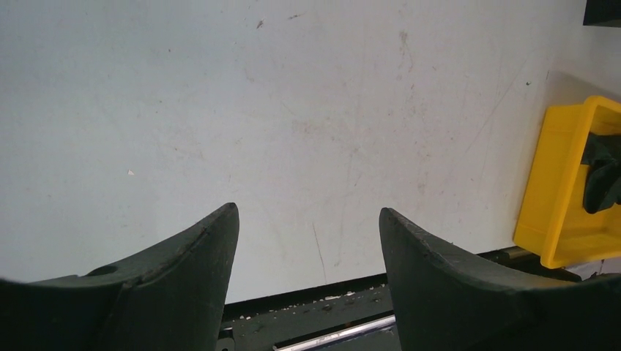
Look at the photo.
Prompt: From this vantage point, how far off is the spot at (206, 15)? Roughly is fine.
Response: Roughly 9 in from the viewpoint.

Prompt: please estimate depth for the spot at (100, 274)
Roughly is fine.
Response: Maybe 3 in.

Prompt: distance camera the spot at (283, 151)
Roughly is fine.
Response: The spot at (283, 151) sits about 11 in away.

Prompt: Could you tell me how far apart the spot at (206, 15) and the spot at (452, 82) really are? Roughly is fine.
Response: Roughly 11 in in a straight line.

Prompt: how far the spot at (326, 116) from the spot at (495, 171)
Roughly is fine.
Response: Straight line: 11 in.

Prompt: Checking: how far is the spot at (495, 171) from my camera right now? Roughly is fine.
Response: That's 17 in.

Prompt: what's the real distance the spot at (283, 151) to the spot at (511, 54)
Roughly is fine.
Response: 13 in or so.

